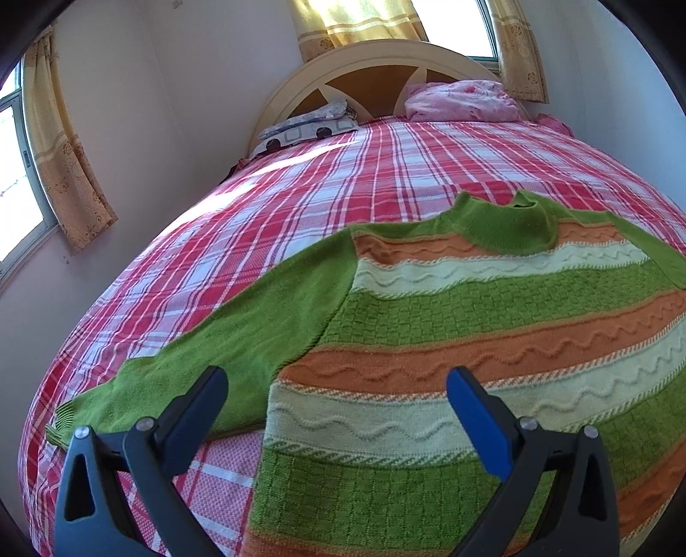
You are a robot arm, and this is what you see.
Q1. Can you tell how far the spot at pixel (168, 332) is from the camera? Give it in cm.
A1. 26 cm

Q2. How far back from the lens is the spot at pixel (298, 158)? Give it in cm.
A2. 83 cm

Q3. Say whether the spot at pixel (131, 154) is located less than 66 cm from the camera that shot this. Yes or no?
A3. no

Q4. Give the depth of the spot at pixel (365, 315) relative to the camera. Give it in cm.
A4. 19 cm

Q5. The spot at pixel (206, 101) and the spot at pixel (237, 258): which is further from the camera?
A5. the spot at pixel (206, 101)

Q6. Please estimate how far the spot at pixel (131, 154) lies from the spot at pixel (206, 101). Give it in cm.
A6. 67 cm

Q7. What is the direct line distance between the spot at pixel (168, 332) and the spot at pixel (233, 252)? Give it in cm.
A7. 15 cm

